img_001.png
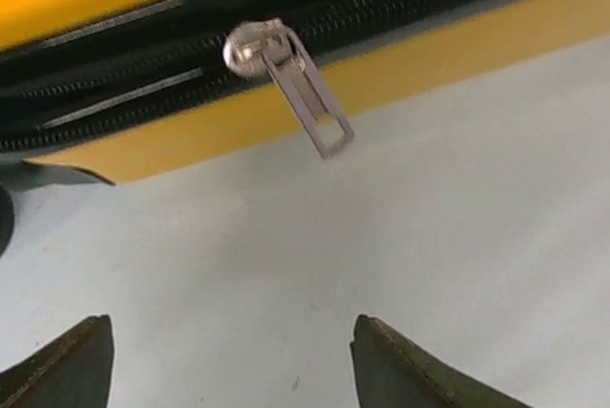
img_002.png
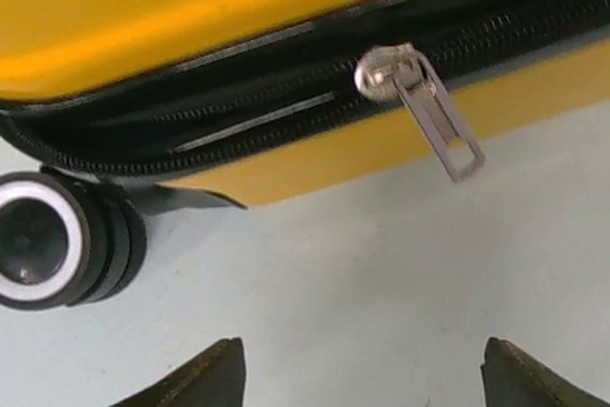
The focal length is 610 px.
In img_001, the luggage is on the left.
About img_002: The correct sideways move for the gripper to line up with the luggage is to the left.
